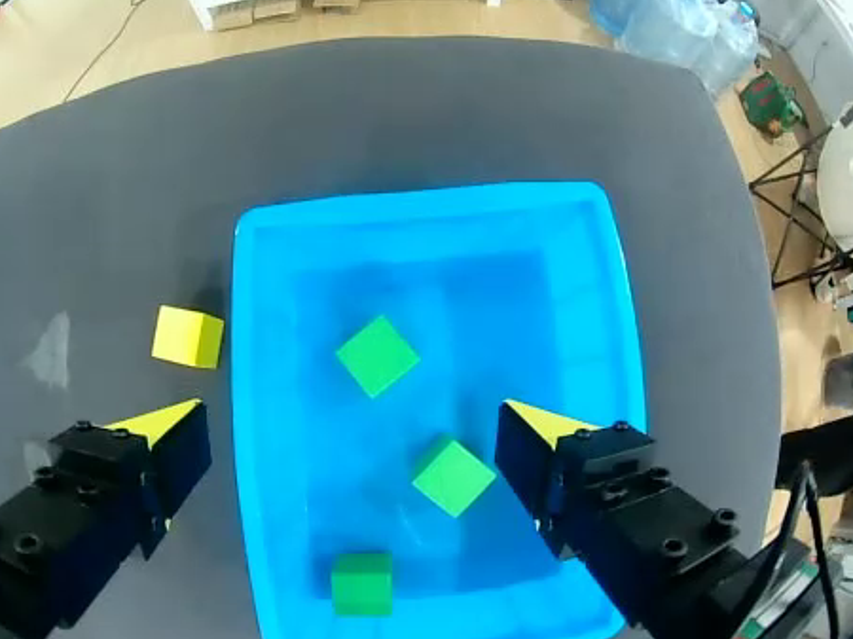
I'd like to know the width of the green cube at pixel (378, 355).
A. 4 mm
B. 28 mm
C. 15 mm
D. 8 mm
B
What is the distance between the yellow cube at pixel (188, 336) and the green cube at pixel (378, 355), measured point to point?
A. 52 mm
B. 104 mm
B
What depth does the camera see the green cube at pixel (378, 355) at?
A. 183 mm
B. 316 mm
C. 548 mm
A
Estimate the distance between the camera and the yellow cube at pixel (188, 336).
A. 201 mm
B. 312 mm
A
